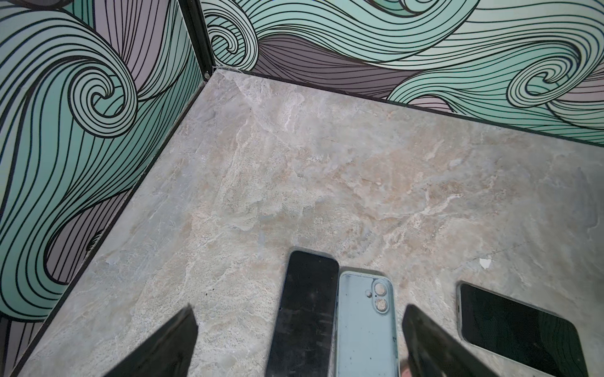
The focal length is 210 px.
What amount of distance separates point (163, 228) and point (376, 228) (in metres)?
0.326

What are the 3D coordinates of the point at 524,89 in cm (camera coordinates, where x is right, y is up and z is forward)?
(47.9, 20.7, 44.5)

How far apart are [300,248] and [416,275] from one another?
0.563 feet

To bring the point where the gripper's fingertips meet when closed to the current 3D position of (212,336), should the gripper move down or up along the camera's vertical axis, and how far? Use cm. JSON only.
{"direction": "down", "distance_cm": 11.1}

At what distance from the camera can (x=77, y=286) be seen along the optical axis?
0.273 m

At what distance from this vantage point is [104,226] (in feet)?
1.168

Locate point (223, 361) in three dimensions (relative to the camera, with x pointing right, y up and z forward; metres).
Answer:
(-0.087, -0.182, 0.247)

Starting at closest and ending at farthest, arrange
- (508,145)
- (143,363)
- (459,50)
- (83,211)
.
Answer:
1. (143,363)
2. (83,211)
3. (459,50)
4. (508,145)

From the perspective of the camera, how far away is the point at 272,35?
18.11 inches

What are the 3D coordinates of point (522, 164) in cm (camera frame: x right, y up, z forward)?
(45.2, 5.6, 42.3)

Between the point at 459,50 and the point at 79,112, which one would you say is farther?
the point at 459,50

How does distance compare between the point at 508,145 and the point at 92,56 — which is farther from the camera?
the point at 508,145

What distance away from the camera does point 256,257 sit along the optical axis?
12.01 inches

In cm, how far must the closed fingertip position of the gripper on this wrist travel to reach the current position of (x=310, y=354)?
19.9

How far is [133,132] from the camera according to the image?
1.237 ft

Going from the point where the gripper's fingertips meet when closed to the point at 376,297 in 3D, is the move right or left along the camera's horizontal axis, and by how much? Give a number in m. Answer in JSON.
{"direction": "right", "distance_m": 0.108}

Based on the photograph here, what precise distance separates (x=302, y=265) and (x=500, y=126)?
0.540 meters

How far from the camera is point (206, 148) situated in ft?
1.283

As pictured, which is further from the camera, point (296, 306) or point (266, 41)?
point (266, 41)

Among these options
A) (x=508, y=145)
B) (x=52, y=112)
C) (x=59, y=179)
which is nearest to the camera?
(x=52, y=112)

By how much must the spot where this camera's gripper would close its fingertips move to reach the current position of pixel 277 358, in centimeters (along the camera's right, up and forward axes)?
(-2.2, -12.7, 15.1)

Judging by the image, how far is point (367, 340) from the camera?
264mm

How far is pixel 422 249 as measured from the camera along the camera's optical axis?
0.326 m

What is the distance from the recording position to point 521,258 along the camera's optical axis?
33.0 centimetres

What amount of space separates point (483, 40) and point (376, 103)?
206 millimetres

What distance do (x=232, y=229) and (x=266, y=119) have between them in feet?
0.744

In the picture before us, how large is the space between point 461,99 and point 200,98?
1.912 feet
